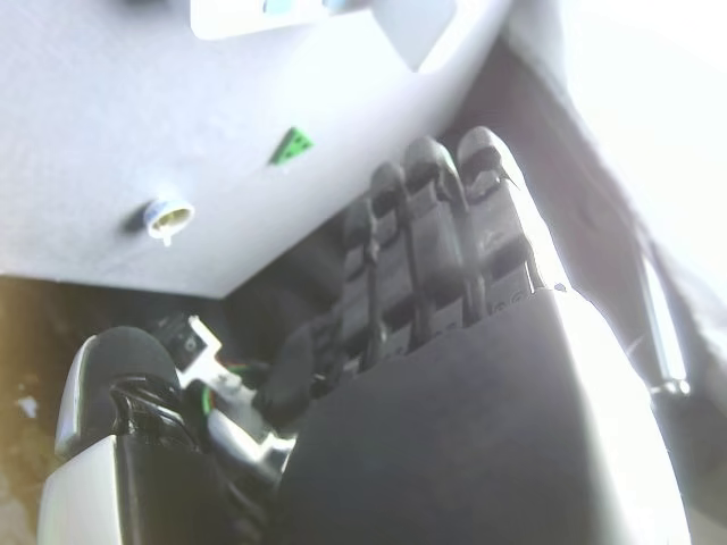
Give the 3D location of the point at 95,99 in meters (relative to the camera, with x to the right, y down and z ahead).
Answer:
(-0.169, -0.110, 0.212)

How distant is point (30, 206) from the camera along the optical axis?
238 mm

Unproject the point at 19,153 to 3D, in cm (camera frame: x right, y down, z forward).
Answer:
(-20.8, -7.7, 20.5)

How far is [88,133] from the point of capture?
0.743ft

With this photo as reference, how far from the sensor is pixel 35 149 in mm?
210

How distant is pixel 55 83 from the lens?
0.617 ft

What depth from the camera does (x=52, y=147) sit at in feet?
0.71

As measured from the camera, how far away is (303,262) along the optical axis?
2.417 ft

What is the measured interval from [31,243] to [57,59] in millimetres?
149

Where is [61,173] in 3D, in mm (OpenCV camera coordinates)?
(-210, -75, 236)

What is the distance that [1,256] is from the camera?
25.3 centimetres

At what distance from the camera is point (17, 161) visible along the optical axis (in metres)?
0.21

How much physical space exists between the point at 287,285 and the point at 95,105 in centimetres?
51.8

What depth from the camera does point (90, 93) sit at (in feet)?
0.68
